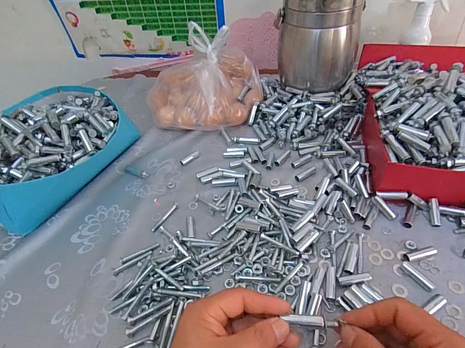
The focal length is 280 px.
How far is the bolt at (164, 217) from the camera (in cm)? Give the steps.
Endpoints: (177, 204), (152, 231)
Actual size ≈ 5.9 cm
Size in the image = √((177 − 152)² + (231 − 204)²) = 37 px
Distance = focal length × actual size / size in the image = 280 × 5.9 / 37 = 44.6 cm
